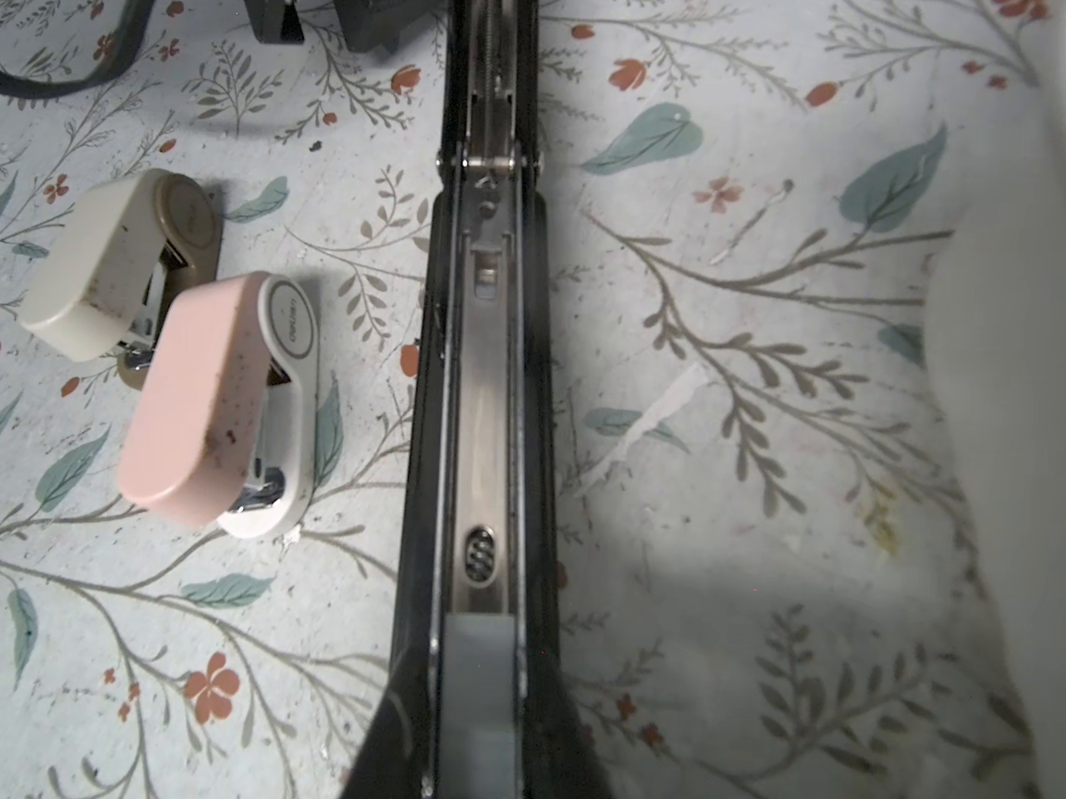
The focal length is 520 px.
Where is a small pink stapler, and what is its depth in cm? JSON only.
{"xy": [220, 443], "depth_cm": 11.5}
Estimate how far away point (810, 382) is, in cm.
11.7
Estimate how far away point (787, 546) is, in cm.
10.8
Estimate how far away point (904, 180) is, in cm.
12.6
